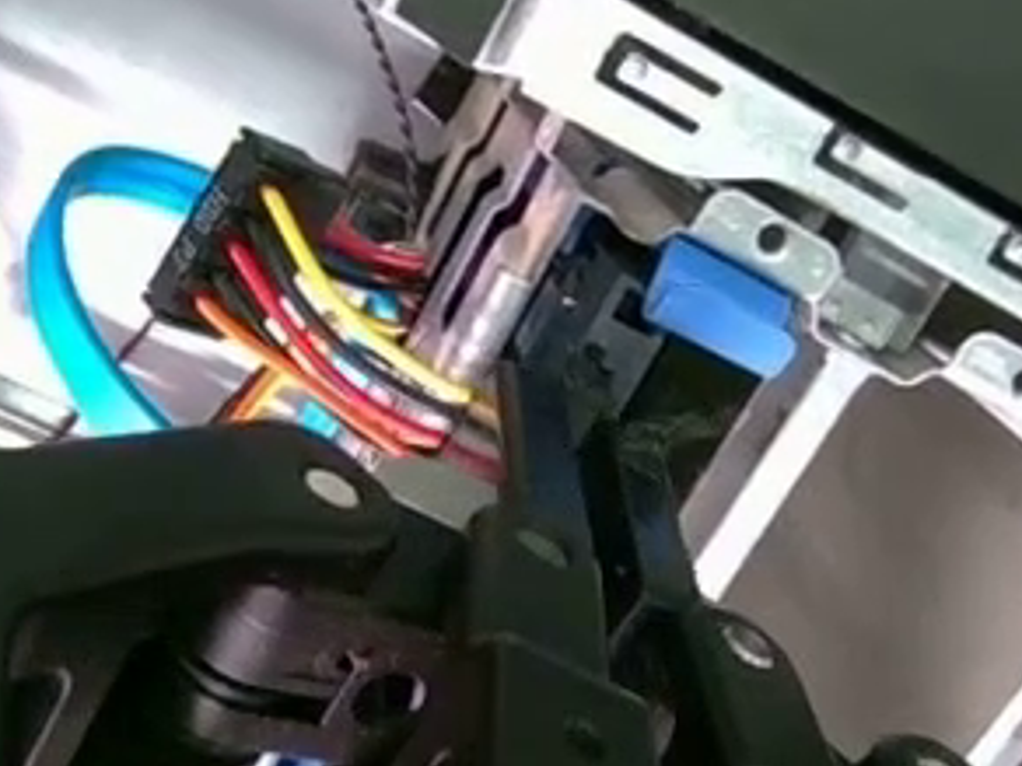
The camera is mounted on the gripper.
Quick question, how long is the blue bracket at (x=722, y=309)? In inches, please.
0.7 inches, roughly.
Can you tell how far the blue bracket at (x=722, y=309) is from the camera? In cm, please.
I'd estimate 15.2 centimetres.
